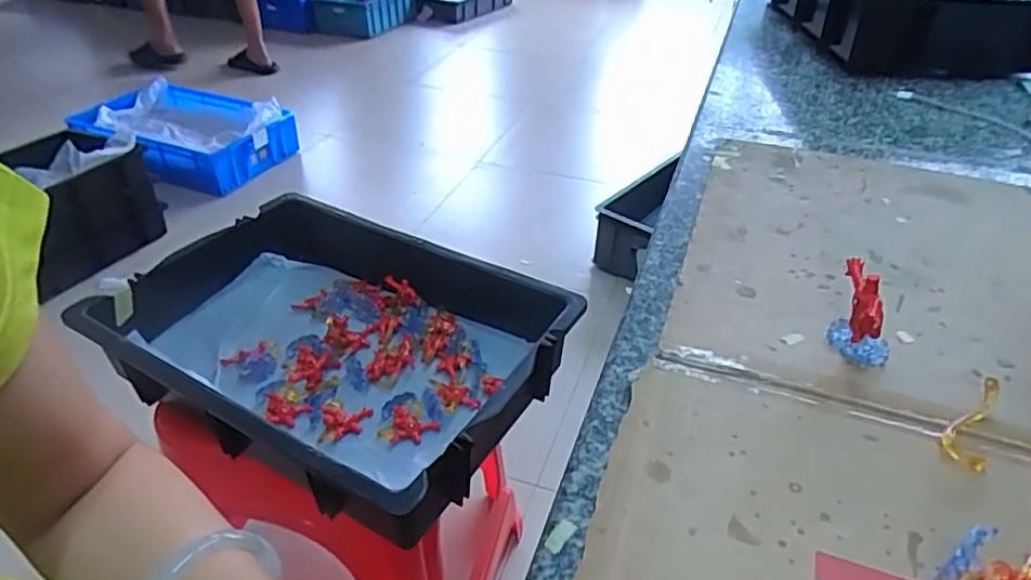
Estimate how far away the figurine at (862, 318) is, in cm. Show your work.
Edges: (851, 257), (864, 366)
Physical size ≈ 6.5 cm
Size in the image = sqrt((864 - 851)^2 + (366 - 257)^2) = 110 px
Focal length ≈ 650 px
Distance = focal length * physical size / size in the image = 650 * 6.5 / 110 = 38.4 cm
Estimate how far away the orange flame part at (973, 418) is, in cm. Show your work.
Edges: (991, 375), (973, 471)
Physical size ≈ 5.0 cm
Size in the image = sqrt((991 - 973)^2 + (471 - 375)^2) = 98 px
Distance = focal length * physical size / size in the image = 650 * 5.0 / 98 = 33.2 cm
